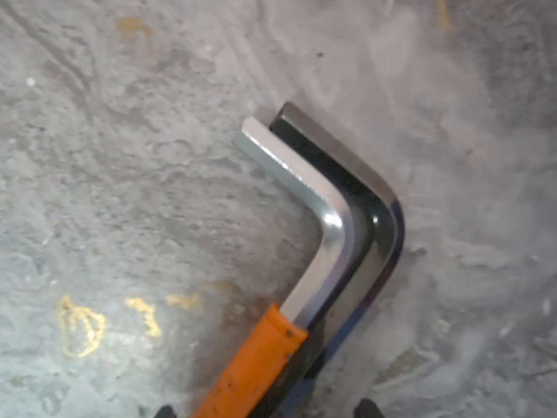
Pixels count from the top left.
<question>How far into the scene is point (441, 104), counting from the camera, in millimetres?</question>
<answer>Estimated at 100 mm.</answer>
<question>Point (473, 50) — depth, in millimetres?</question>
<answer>Roughly 99 mm.</answer>
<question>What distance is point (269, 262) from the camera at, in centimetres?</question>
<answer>Depth: 10.2 cm.</answer>
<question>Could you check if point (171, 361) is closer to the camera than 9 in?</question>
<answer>Yes.</answer>
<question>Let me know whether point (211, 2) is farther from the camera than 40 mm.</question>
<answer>Yes.</answer>
